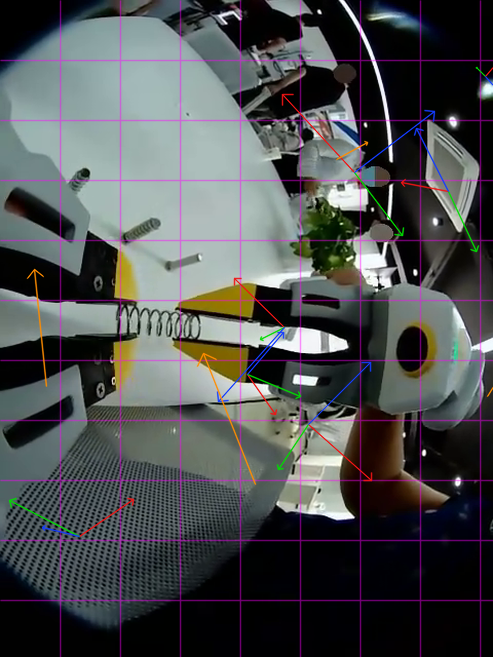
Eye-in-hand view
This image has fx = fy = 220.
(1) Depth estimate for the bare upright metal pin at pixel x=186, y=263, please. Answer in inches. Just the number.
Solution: 10.8
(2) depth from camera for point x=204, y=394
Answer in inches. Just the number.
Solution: 13.5
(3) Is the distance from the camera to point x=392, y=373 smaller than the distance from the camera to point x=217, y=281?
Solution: yes
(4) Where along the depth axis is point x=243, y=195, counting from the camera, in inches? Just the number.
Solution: 22.3
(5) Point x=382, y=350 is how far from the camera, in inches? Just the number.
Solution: 4.4
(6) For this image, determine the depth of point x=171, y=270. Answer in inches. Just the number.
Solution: 11.6
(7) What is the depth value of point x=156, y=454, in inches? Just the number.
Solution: 7.9
